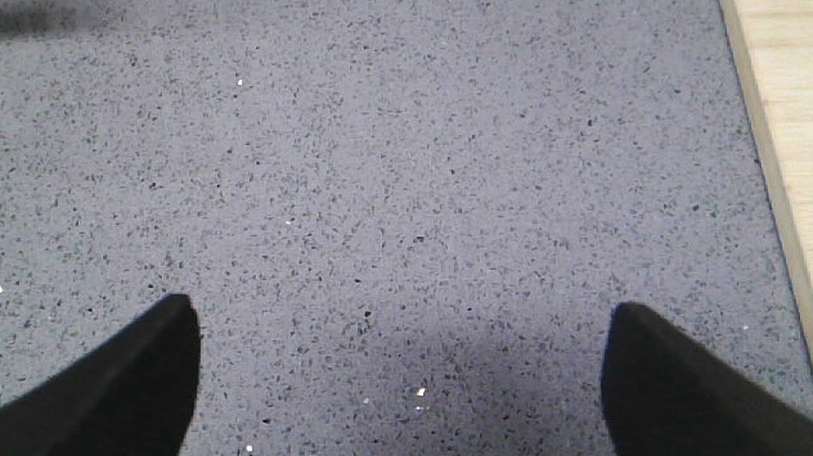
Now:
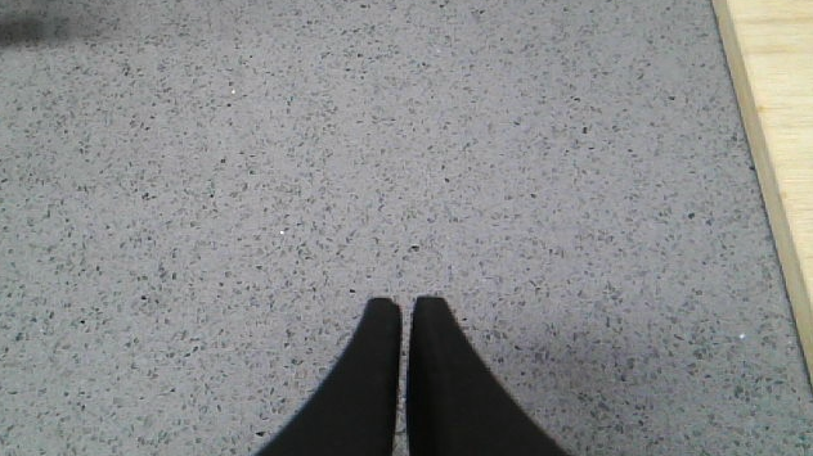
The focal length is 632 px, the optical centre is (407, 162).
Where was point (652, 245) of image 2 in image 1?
[657, 237]
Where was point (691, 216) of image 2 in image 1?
[695, 208]
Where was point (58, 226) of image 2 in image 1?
[66, 215]
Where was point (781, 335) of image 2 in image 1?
[784, 327]
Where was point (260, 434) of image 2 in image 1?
[266, 422]
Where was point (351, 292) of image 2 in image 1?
[357, 281]
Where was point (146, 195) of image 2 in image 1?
[152, 185]
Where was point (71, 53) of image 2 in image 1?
[78, 43]
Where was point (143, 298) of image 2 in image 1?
[150, 287]
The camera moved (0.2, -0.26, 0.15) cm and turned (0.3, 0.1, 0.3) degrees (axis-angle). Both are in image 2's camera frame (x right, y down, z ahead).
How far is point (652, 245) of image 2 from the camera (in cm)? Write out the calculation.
Match in image 1: (657, 237)
Lens distortion: small
With the camera's turn undone = (657, 237) rotated by (-0.3, -0.1, -0.3) degrees = (656, 239)
Shift in y = 239 - 245 = -6 px, too small to triangulate
Depth by eye ≈ 28.5 cm
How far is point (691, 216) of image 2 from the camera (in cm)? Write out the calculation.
Match in image 1: (695, 208)
Lens distortion: small
With the camera's turn undone = (695, 208) rotated by (-0.3, -0.1, -0.3) degrees = (694, 210)
Shift in y = 210 - 216 = -6 px, too small to triangulate
Depth by eye ≈ 29.0 cm
